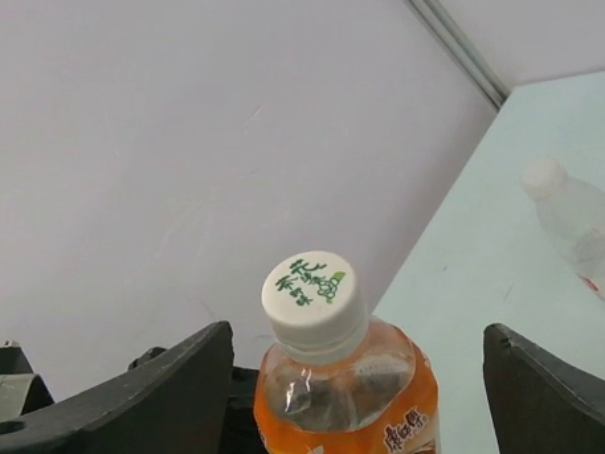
Q: Which direction, right or left as seen by the camera, moves the white cap at [311, 299] horizontally farther from the bottle at [591, 233]?
A: Left.
Q: Seen from the camera, is the motion left or right when the hand shifts sideways from where the bottle at [591, 233] is to where the white cap at [311, 299] is?
A: Left.
Q: If the two objects were slid sideways until they lined up along the camera's line of sight, which would block the other from view, the white cap at [311, 299] or the bottle at [591, 233]?
A: The white cap.
